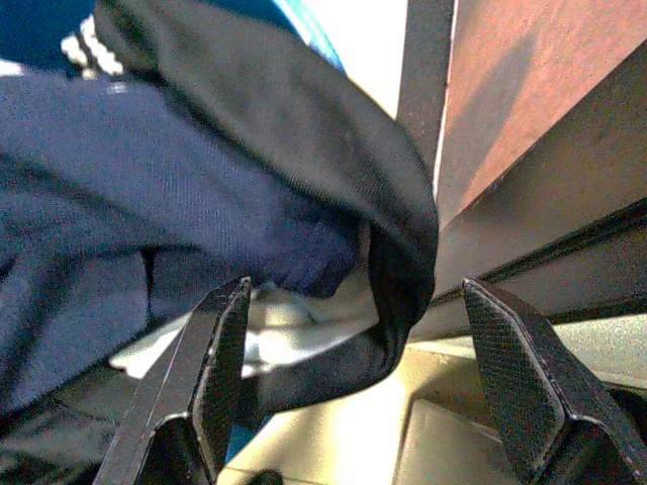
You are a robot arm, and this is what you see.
Operator: What's the z-distance of the spot at pixel (220,201) from the camera? Tell me briefly.
Robot: The spot at pixel (220,201) sits about 5 in away.
Operator: Estimate, in the real 3D scene, the distance from the spot at pixel (41,194) to the spot at pixel (155,46). Tell me briefly.
Robot: They're about 3 in apart.
Operator: How far off is the spot at pixel (554,453) from whoever took this picture? Tell me briefly.
Robot: Approximately 3 in.
Operator: At what distance from the camera does the spot at pixel (364,348) appear? Tell me briefly.
Robot: The depth is 6 in.
Operator: Figure out the depth difference between the spot at pixel (118,52) and the closer spot at pixel (502,427)
Tell me briefly.
Robot: I'd say 3 in.
Operator: What's the range from the camera to the spot at pixel (41,194)? Tell me briefly.
Robot: It's about 5 in away.
Operator: please estimate depth for the spot at pixel (155,46)
Tell me briefly.
Robot: Around 6 in.
